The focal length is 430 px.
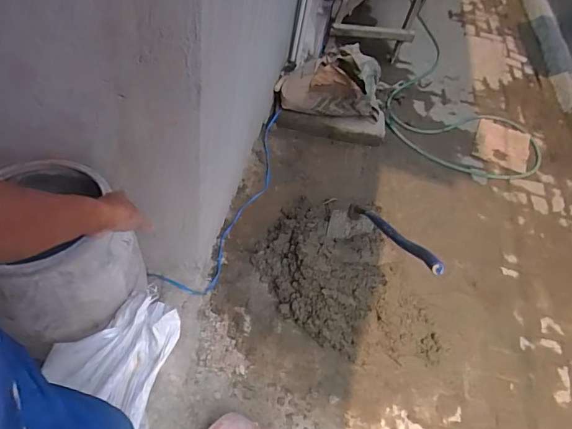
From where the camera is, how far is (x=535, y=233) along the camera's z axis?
5.697ft

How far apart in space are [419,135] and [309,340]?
1.062m

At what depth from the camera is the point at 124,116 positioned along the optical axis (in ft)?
3.078

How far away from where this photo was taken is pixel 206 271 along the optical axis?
144.1cm

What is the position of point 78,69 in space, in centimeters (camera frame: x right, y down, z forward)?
(-42.2, -29.5, 88.2)

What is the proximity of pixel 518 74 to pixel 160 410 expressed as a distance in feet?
6.844

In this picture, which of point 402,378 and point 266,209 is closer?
point 402,378

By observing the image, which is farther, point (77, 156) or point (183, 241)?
point (183, 241)

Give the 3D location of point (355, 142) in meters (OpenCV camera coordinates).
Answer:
(0.311, -0.322, 1.948)

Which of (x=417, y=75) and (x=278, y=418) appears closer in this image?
(x=278, y=418)

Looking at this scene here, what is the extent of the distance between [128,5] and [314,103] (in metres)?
1.124

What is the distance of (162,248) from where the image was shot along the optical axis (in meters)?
1.259

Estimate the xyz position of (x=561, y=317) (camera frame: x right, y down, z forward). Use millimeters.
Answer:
(982, 369, 1549)

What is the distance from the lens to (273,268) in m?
1.535

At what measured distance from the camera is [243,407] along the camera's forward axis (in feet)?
4.209

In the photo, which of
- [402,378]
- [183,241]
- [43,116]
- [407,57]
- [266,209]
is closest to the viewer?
[43,116]

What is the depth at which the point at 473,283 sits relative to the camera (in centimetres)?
160.8

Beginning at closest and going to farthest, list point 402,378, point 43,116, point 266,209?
point 43,116
point 402,378
point 266,209

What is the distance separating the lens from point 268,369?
1.383 meters

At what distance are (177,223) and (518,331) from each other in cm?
122.0

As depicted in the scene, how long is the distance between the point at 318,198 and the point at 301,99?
0.419 meters

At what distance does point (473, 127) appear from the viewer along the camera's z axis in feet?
6.336

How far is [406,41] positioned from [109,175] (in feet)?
4.763
